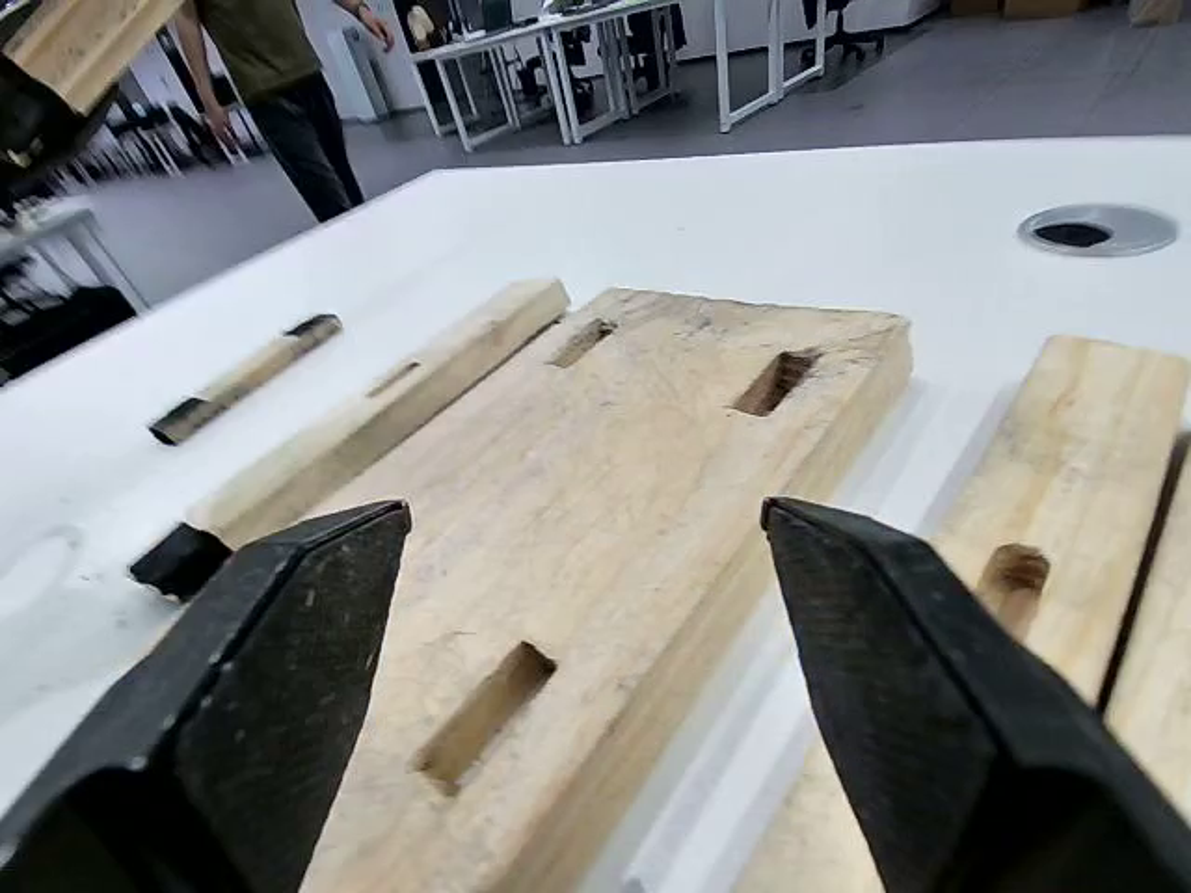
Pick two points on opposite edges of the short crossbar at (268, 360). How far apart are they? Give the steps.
Actual size ≈ 13.7 cm
Edges: (159, 438), (334, 315)
Size in pixels = √((334 − 159)² + (438 − 315)²) = 214 px
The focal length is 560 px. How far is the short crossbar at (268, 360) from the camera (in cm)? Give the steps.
Depth = focal length × actual size / size in pixels = 560 × 13.7 / 214 = 35.9 cm
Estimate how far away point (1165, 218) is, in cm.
25.0
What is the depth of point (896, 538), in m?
0.072
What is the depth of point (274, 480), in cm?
23.0
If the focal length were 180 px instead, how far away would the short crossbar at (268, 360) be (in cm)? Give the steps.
Depth = focal length × actual size / size in pixels = 180 × 13.7 / 214 = 11.5 cm
